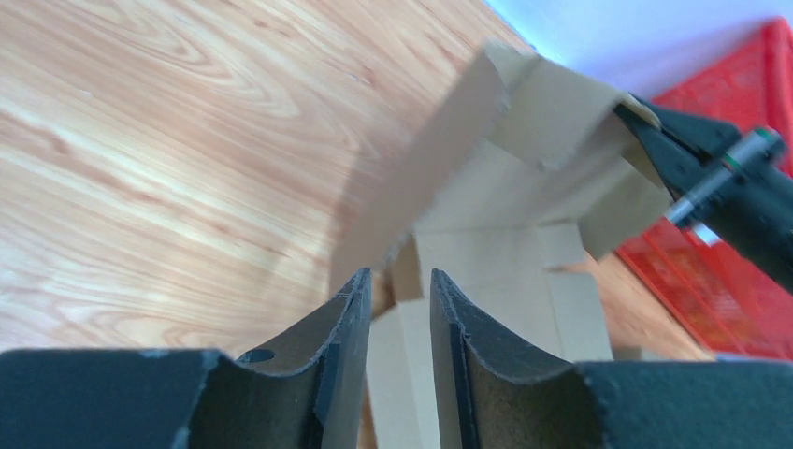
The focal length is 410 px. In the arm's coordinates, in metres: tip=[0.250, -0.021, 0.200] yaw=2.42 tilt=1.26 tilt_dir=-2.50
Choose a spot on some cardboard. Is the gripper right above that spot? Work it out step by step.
Cardboard: pixel (546, 214)
Spot straight below the gripper: (257, 314)
Error right in the picture ~ 0.313 m
Error up in the picture ~ 0.134 m
Picture right, in the arm's axes = (cos(yaw), sin(yaw)) = (cos(2.42), sin(2.42)) = (-0.751, 0.661)
Picture up, in the arm's axes = (-sin(yaw), cos(yaw)) = (-0.661, -0.751)
Move = error right * picture right + error up * picture up = 0.313 * (-0.751, 0.661) + 0.134 * (-0.661, -0.751) = (-0.324, 0.106) m
Goal = tip + move = (0.250, -0.021) + (-0.324, 0.106) = (-0.074, 0.085) m
Distance to move = sqrt((-0.324)**2 + 0.106**2) = 0.341 m
Lined up (within 0.02 m)? 0.341 >= 0.02, so no
